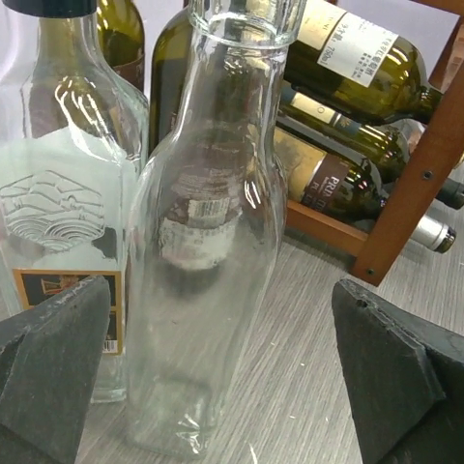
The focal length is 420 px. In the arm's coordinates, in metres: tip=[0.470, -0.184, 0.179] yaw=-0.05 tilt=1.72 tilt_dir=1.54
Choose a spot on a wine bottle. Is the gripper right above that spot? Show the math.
Wine bottle: pixel (120, 28)
Where the gripper would land: (192, 460)
Offset right in the picture ≈ -0.064 m
Offset up in the picture ≈ 0.155 m
Picture right, in the arm's axes = (cos(yaw), sin(yaw)) = (cos(-0.05), sin(-0.05)) = (0.999, -0.050)
Picture up, in the arm's axes = (-sin(yaw), cos(yaw)) = (0.050, 0.999)
Move = offset right * picture right + offset up * picture up = -0.064 * (0.999, -0.050) + 0.155 * (0.050, 0.999) = (-0.056, 0.158) m
Goal = tip + move = (0.470, -0.184) + (-0.056, 0.158) = (0.414, -0.026) m
Length of the move = sqrt((-0.056)^2 + 0.158^2) = 0.168 m
Lined up (within 0.02 m)? 0.168 >= 0.02, so no
